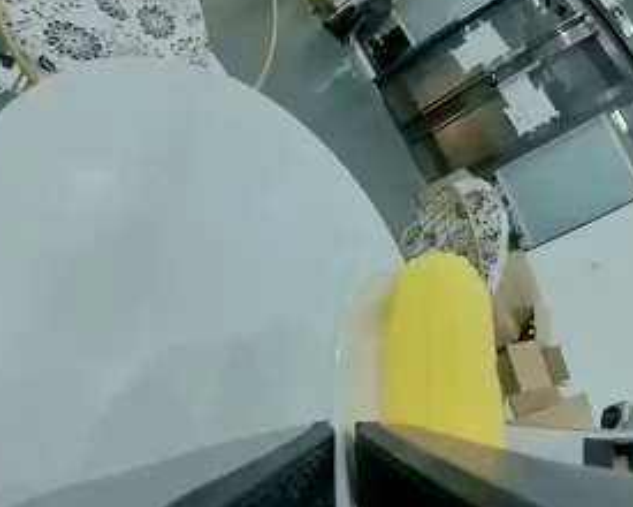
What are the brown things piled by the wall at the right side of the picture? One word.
Boxes
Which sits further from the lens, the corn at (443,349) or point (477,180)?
point (477,180)
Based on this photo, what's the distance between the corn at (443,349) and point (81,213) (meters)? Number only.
0.20
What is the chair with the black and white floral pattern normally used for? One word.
Sitting
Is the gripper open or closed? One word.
Closed
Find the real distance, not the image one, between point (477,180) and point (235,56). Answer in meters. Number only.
1.87
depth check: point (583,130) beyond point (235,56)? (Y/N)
Y
